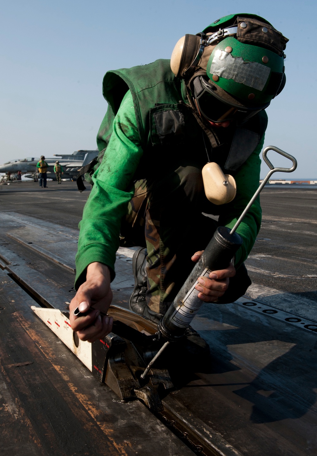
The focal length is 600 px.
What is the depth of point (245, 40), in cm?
152.4
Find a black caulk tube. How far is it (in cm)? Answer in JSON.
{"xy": [189, 291], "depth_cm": 140.5}
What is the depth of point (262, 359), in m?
1.654
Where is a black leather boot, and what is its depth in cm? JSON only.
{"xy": [139, 281], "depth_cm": 199.0}
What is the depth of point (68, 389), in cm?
148.6
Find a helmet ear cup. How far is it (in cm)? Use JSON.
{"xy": [184, 54], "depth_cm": 161.3}
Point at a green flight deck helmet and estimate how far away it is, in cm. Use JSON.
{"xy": [232, 66], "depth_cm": 152.3}
